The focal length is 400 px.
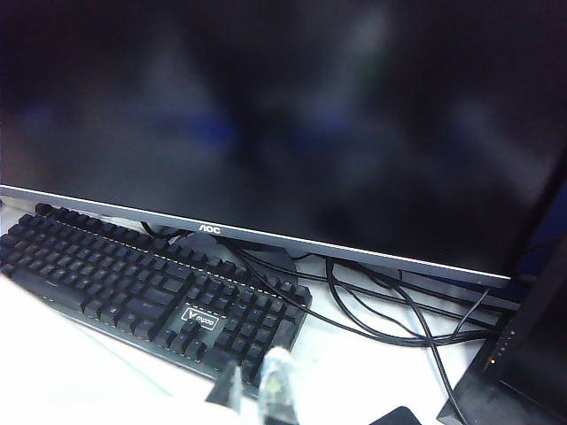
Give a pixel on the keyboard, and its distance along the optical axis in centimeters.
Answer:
(151, 287), 49.5 centimeters

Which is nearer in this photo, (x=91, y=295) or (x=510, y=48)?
(x=510, y=48)

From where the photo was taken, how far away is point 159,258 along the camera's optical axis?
529mm

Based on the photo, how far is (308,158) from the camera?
365 mm

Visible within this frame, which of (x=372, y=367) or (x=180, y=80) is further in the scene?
(x=372, y=367)

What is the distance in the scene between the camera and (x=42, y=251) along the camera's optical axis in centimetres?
53.6

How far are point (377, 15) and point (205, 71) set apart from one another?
0.144 meters

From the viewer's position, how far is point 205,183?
1.335 feet

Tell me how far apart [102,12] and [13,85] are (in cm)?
13.0

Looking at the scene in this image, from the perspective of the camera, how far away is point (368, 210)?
1.263 ft

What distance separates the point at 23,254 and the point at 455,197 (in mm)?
534

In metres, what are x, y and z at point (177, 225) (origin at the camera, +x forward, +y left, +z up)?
(0.444, 0.122, -0.016)

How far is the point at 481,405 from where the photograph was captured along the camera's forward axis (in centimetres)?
43.7

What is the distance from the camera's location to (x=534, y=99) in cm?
29.9

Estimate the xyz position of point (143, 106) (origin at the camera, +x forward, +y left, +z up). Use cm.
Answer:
(36.9, 13.2, 9.5)

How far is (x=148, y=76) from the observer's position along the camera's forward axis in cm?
35.0

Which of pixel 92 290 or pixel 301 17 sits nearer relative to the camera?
pixel 301 17

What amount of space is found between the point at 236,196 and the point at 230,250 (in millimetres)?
161
